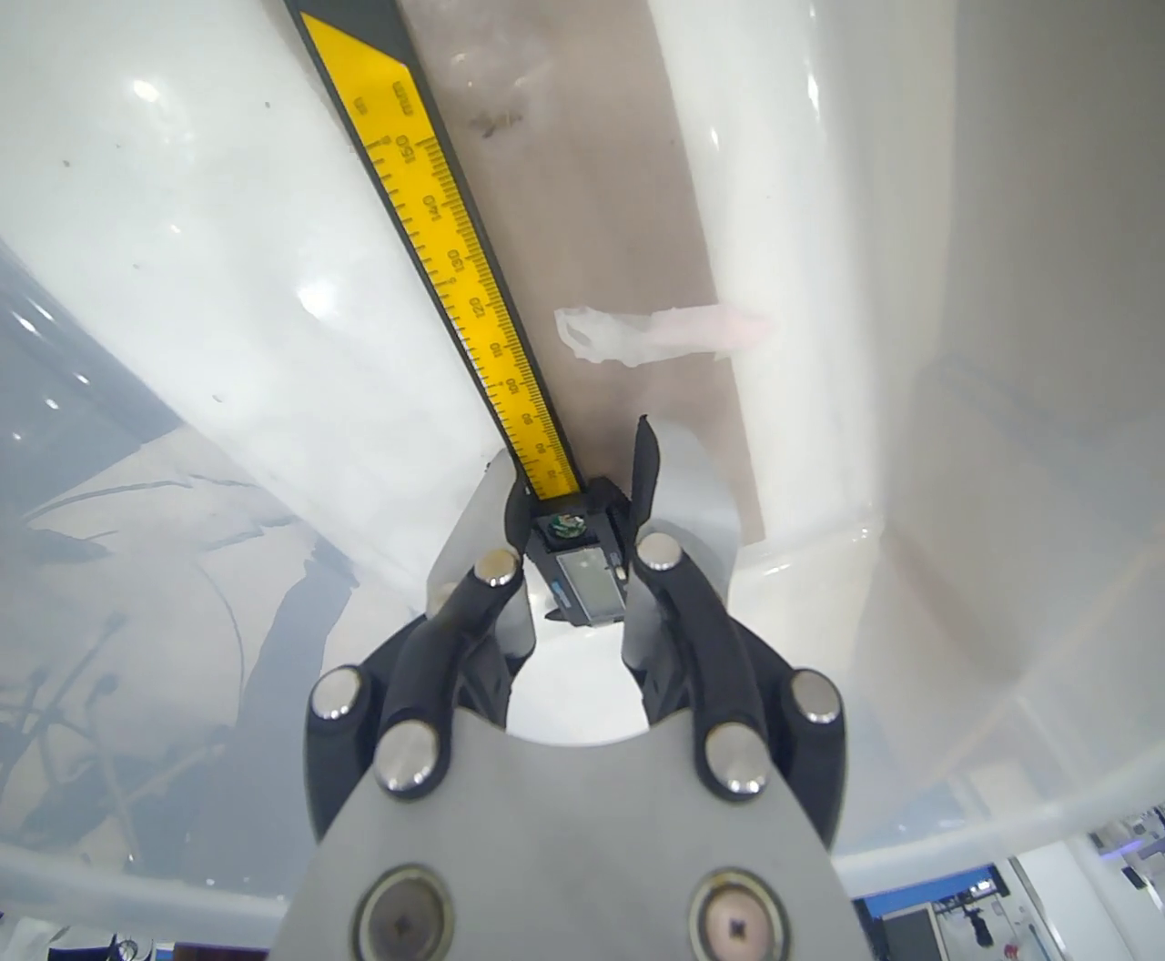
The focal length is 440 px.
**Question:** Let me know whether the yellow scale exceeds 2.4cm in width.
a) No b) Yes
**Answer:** a

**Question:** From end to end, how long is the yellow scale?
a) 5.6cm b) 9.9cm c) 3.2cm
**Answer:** b

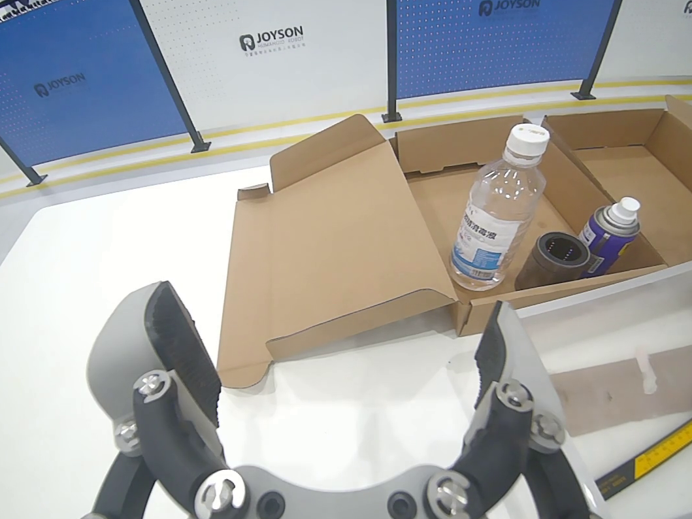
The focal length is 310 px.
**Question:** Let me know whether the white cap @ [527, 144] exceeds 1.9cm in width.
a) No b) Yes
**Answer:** b

